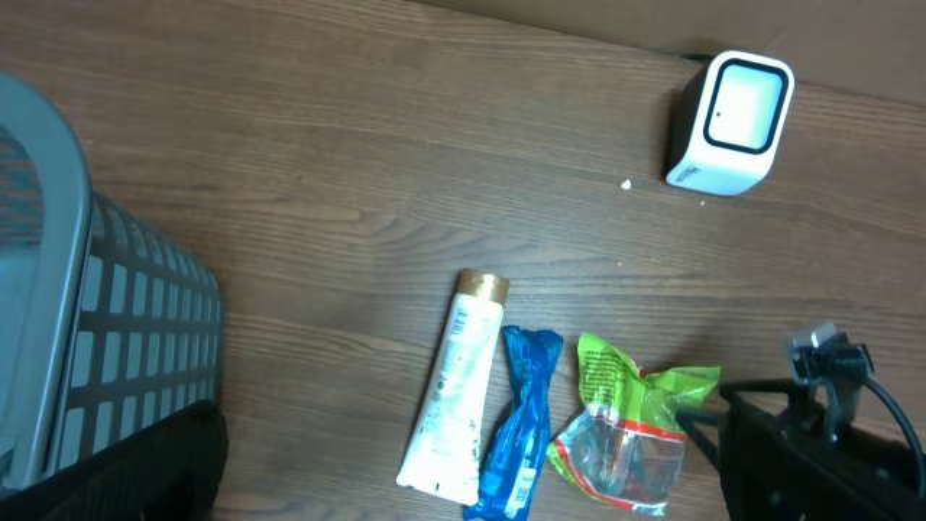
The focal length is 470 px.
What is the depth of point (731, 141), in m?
0.464
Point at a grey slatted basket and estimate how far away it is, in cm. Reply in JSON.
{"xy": [87, 333], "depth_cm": 22.6}
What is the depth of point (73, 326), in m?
0.199
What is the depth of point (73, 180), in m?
0.198
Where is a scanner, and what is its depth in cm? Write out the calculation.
Location: (731, 122)
Endpoints: (711, 193), (747, 53)
Apparent size = sqrt((747 - 711)^2 + (193 - 53)^2) = 145 px
Real size ≈ 14.0 cm
Depth = focal length * real size / apparent size = 470 * 14.0 / 145 = 45.4 cm
